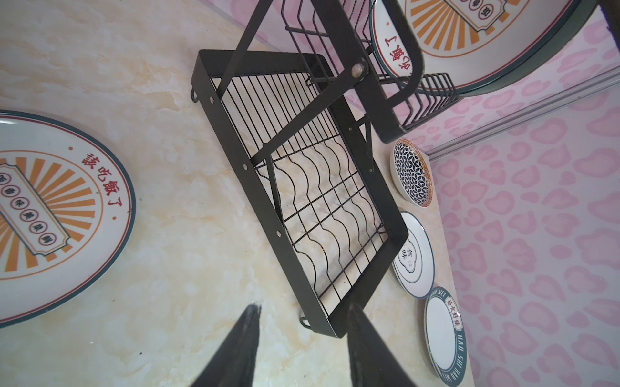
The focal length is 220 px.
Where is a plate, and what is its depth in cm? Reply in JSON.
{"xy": [67, 198], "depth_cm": 21.9}
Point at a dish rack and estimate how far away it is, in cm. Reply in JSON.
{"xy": [324, 145], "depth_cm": 47.6}
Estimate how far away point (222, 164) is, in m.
0.332
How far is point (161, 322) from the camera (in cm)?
24.0
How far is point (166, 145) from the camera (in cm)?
29.3
